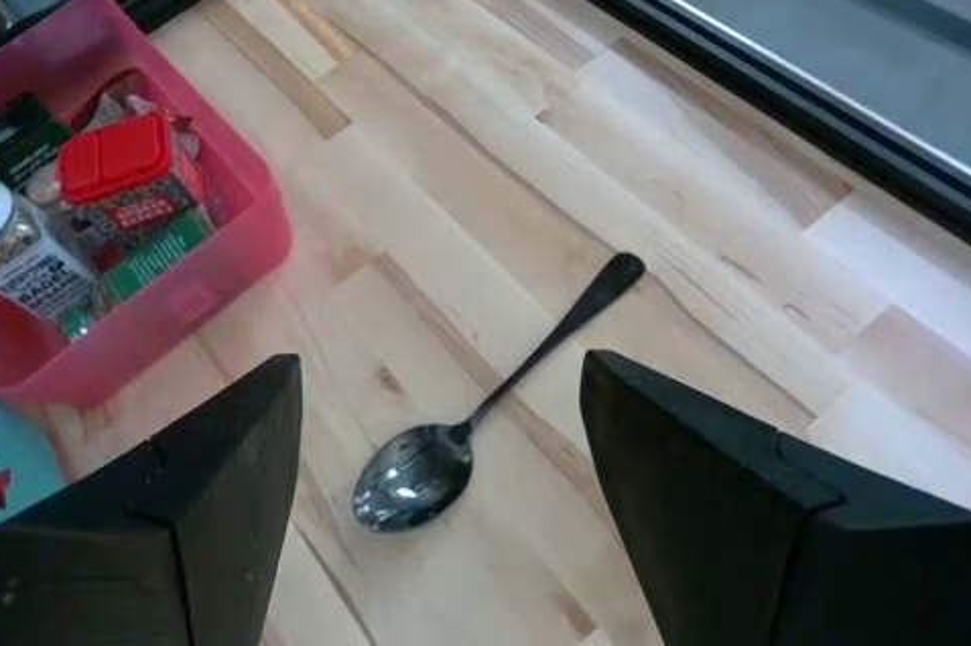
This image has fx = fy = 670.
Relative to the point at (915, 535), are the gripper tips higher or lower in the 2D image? higher
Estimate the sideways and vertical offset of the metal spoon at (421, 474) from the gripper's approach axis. right 0.3 centimeters and down 14.9 centimeters
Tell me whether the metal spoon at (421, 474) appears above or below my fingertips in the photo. below
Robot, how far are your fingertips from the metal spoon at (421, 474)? 23.1 centimeters
